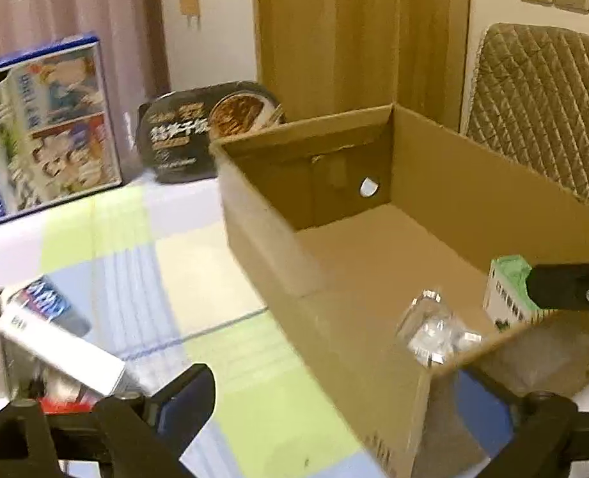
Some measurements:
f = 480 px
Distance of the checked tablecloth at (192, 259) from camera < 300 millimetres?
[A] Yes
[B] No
[B]
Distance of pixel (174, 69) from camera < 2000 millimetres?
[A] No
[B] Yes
[B]
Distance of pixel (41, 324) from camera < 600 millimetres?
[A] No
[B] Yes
[B]
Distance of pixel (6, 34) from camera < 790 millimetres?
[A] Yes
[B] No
[B]
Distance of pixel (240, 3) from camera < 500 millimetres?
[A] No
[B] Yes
[A]
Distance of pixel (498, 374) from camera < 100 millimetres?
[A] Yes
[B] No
[B]
